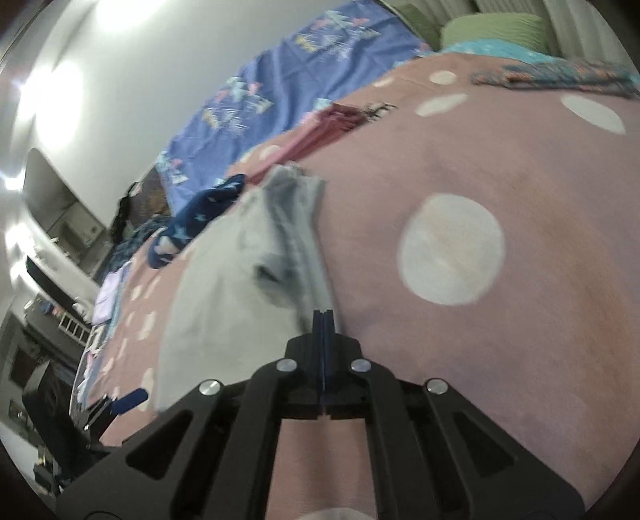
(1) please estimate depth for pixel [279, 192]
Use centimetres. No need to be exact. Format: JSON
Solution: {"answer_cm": 25}
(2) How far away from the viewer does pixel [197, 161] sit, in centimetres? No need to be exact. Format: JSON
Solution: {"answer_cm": 108}
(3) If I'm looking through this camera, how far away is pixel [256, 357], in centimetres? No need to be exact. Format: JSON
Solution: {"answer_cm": 16}
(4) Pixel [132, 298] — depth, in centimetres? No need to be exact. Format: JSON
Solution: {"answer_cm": 71}
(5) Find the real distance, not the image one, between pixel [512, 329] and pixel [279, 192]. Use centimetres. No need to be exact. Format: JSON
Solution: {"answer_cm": 23}
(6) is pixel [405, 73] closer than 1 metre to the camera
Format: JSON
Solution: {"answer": true}
